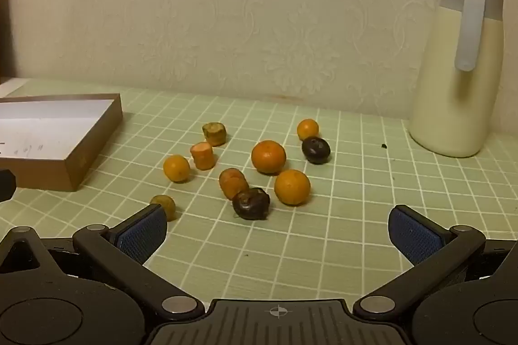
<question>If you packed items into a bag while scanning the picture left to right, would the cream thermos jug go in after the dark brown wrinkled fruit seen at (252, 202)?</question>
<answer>Yes.</answer>
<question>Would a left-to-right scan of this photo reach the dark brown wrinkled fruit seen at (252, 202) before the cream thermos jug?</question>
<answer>Yes.</answer>
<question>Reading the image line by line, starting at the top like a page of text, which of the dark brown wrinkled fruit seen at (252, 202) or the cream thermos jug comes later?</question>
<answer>The dark brown wrinkled fruit.</answer>
